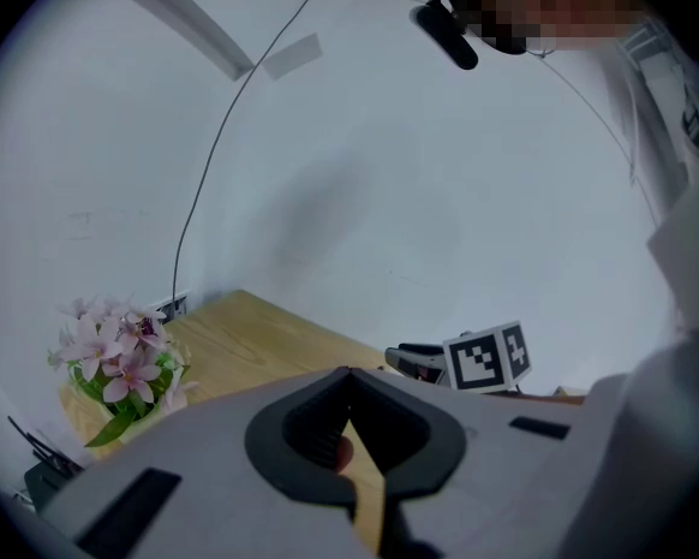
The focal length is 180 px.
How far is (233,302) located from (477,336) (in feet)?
2.154

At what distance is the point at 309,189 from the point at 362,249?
9.80 inches

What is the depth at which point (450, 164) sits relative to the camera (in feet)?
1.466

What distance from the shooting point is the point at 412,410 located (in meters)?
0.061

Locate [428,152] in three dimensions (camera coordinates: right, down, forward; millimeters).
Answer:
(233, -376, 447)

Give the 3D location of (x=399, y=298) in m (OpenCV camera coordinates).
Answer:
(0.163, 0.063, 0.580)

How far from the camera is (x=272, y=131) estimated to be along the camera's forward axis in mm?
471

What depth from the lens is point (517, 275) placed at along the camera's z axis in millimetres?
503

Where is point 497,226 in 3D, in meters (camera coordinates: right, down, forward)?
(0.474, -0.169, 0.474)

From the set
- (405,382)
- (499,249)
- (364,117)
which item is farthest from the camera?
(499,249)

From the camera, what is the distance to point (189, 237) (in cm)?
47.5

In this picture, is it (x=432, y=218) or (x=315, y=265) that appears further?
(x=315, y=265)

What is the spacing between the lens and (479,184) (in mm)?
449

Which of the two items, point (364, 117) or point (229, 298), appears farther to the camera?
point (229, 298)

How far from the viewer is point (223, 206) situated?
53.0 centimetres

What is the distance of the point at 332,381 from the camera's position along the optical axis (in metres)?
0.089

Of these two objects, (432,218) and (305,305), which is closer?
(432,218)

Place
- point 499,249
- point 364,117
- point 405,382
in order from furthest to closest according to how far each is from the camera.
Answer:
point 499,249 → point 364,117 → point 405,382

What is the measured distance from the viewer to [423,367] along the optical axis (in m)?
0.223

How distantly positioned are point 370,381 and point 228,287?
2.473 ft

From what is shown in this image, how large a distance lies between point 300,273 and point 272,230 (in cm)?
17.6

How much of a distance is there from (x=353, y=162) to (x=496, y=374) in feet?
1.887

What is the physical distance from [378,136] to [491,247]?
0.491 m
